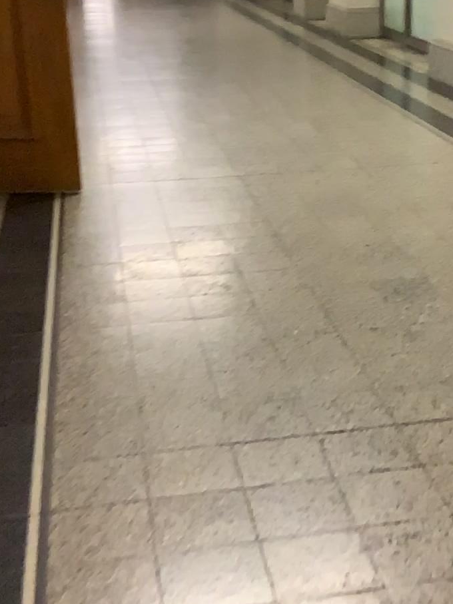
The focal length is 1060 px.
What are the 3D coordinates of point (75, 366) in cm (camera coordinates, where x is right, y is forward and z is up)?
(-41, 296, -17)

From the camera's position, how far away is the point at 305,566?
6.63 feet

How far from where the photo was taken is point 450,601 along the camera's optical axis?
6.24 feet

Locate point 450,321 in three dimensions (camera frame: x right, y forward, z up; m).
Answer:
(0.67, 3.14, -0.06)

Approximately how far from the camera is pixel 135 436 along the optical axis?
8.38 ft

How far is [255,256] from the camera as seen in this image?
12.3ft

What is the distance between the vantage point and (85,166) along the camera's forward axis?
4.99 meters

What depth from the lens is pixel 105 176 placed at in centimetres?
482

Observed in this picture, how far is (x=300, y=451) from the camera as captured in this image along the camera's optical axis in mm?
2443

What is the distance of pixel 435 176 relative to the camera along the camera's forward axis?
471 centimetres

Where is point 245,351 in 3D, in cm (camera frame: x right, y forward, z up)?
(5, 300, -14)

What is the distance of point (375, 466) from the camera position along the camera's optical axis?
2.36 meters
